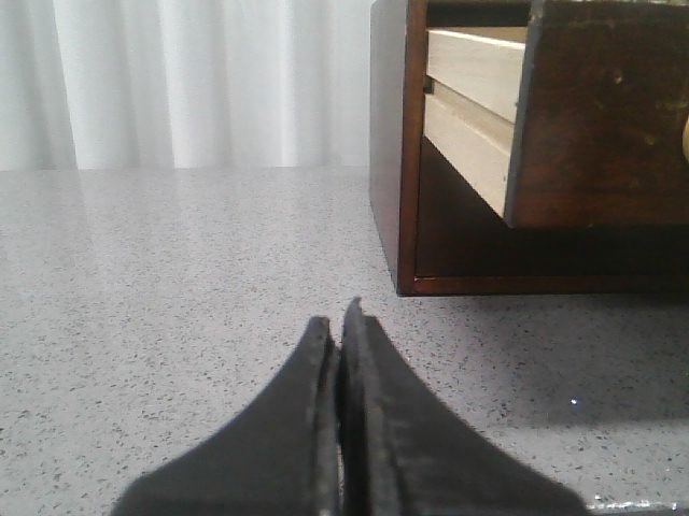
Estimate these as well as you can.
Between point (450,167) and point (489,80), which is further from where the shot was taken? Format: JSON
Answer:
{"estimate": "point (450,167)"}
Is the distance from the camera to point (666,473) greater than the distance to point (435,76)? Format: JSON
Answer:
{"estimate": false}
What's the camera's distance to point (433,438)? In millimeters, please. Format: JSON
Answer:
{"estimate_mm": 67}
In the actual world, point (435,76) is how far from point (284,326)? In millimeters, please. Format: JSON
Answer:
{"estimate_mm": 178}
Which object lies further away from the lens, point (211,130) or point (284,326)? Format: JSON
Answer:
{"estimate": "point (211,130)"}
